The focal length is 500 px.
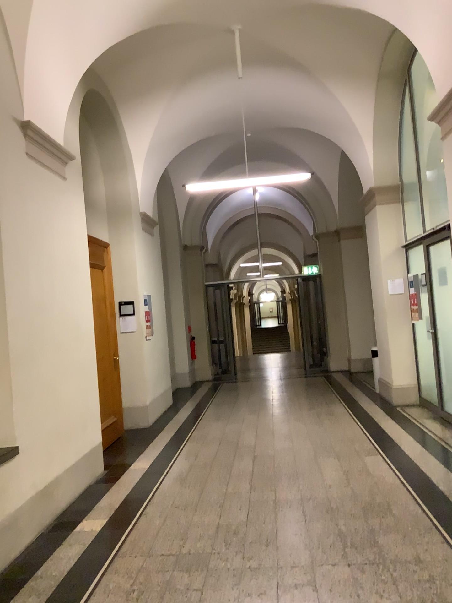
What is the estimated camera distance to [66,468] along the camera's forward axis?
4098 mm

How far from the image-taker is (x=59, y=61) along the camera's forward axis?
4301 mm

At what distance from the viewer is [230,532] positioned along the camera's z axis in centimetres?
333

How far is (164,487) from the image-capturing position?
427cm

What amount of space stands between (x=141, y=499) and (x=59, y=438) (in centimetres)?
82

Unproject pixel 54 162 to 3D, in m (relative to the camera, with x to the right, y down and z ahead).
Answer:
(-1.47, -1.14, 4.34)

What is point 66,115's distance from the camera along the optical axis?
4.50 metres

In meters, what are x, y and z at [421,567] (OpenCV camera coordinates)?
(1.06, 1.47, 2.72)

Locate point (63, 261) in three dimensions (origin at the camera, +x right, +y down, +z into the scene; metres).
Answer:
(-1.40, -0.29, 4.36)

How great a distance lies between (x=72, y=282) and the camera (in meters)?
4.53

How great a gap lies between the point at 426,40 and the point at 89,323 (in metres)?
3.87

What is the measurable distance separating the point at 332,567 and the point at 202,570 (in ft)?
2.38

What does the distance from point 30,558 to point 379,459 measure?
117 inches

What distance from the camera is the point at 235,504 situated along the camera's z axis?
3.81m

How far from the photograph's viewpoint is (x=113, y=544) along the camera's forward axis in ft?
10.8

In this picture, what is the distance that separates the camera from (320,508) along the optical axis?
3.60 meters

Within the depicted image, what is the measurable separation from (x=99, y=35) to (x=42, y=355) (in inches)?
120
